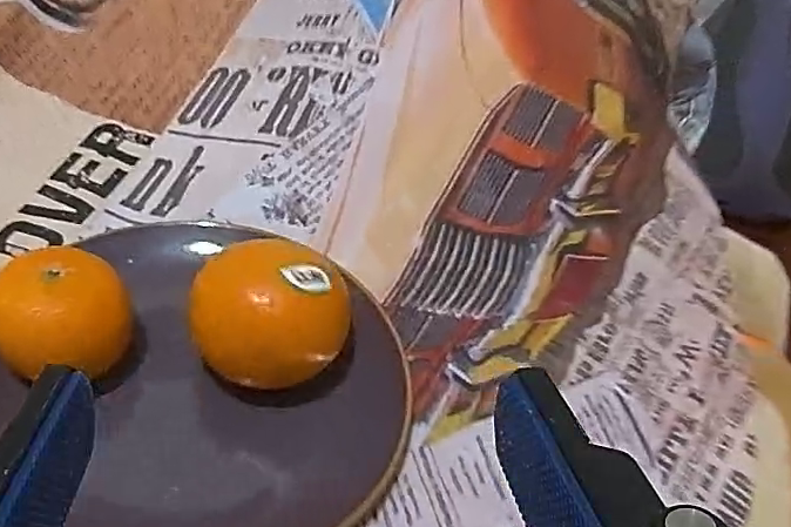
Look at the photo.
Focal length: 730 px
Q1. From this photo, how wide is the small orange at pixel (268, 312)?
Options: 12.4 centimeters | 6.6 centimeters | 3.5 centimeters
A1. 6.6 centimeters

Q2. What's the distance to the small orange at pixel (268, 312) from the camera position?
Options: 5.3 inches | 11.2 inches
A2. 11.2 inches

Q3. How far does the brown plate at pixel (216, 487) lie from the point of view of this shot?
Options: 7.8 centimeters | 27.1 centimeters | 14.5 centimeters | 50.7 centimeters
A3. 27.1 centimeters

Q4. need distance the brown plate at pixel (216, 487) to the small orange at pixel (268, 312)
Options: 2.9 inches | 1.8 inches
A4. 2.9 inches

